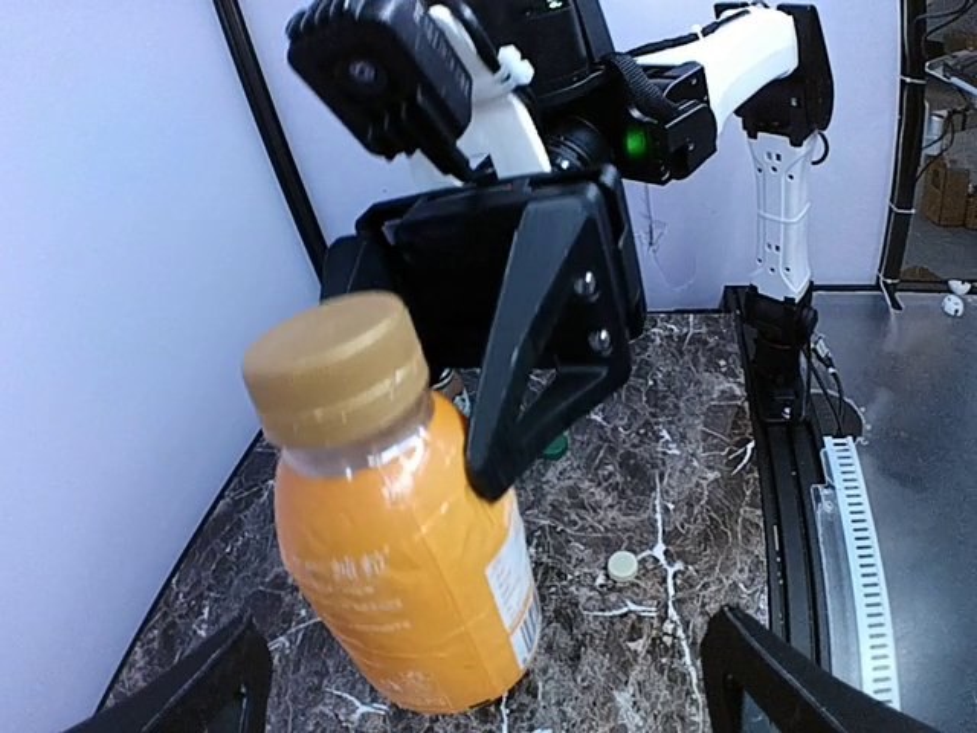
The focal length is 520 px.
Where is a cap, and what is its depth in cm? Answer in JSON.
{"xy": [333, 374], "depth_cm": 9.3}
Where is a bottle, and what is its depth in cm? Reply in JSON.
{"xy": [412, 568], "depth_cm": 10.4}
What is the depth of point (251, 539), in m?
0.615
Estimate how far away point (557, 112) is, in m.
0.219
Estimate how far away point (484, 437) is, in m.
0.116
